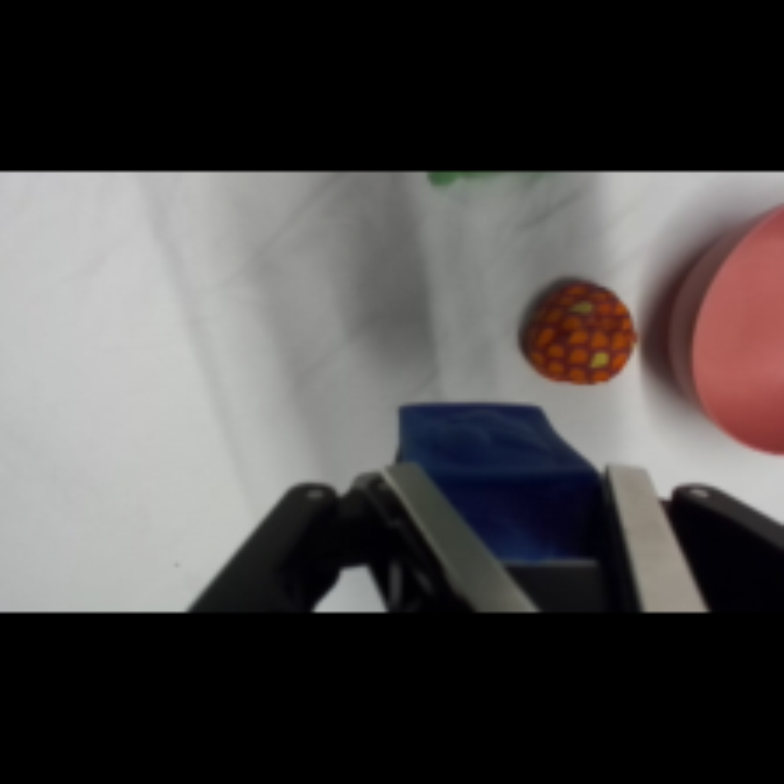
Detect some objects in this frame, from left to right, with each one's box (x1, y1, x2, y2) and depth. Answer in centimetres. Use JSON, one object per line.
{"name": "orange patterned ball", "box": [522, 284, 637, 385], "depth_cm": 27.7}
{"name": "pink bowl", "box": [668, 206, 784, 455], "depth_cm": 32.8}

